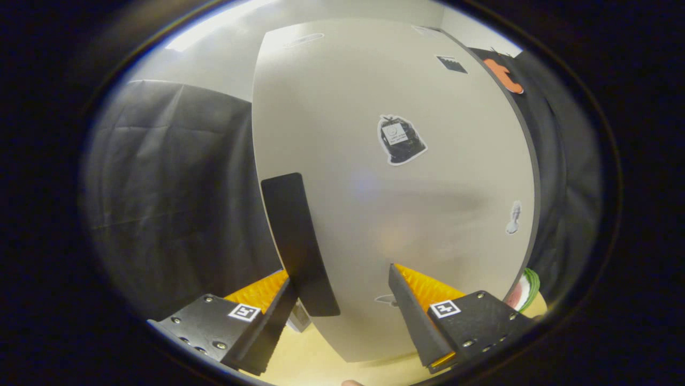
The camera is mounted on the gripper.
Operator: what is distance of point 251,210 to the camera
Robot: roughly 79.6 cm
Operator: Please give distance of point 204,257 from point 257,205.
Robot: roughly 42.5 cm
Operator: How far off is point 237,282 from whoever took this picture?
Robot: roughly 61.2 cm
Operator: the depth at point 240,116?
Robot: roughly 74.8 cm
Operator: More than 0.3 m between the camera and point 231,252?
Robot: yep
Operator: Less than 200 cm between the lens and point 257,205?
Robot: yep
